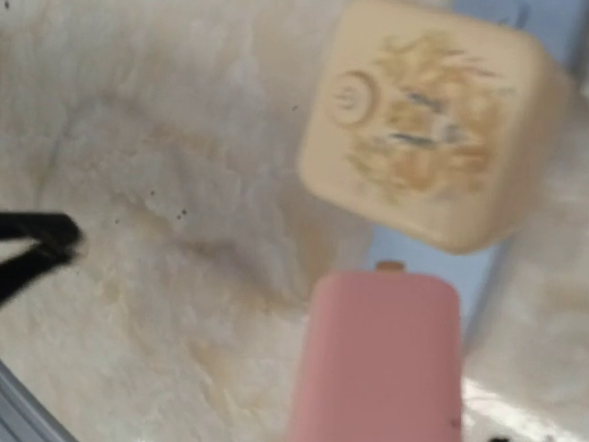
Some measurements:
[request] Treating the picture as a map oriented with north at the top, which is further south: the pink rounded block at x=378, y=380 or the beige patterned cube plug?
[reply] the pink rounded block
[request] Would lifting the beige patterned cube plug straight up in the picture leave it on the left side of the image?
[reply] no
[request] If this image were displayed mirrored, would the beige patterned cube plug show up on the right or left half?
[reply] left
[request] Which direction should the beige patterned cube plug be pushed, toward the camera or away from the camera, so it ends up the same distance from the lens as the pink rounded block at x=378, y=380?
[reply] toward the camera
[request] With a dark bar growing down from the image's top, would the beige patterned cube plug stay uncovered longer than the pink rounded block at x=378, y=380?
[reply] no
